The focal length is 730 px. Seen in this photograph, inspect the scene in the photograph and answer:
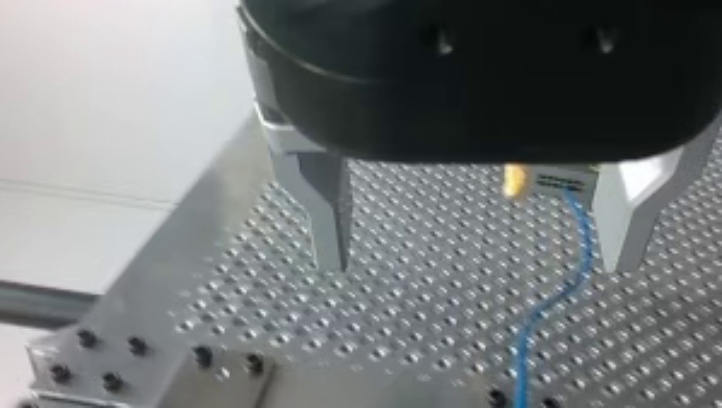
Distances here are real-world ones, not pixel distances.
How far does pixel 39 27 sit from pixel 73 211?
0.435 metres

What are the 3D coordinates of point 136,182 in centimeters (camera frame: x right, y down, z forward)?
(-54.2, -5.2, 183.7)

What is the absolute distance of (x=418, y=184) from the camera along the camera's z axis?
2.046ft

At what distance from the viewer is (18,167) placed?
74.22 inches

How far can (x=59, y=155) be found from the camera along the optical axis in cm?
183.9

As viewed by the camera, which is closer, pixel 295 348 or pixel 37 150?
pixel 295 348

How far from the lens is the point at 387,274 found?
1.684 ft

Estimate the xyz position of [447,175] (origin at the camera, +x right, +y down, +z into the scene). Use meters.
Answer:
(0.076, -0.025, 0.639)

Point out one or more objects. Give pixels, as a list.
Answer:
- cable (525, 351)

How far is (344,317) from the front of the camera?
18.56 inches

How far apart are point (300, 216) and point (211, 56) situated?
1.127m

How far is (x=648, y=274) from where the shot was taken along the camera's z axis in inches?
20.51

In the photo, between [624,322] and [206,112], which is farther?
[206,112]

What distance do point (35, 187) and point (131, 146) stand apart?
311 millimetres

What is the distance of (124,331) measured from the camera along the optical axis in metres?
0.457

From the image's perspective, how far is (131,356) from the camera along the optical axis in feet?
1.439

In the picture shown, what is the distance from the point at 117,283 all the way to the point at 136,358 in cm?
7.8

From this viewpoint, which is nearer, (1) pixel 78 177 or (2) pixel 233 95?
(2) pixel 233 95
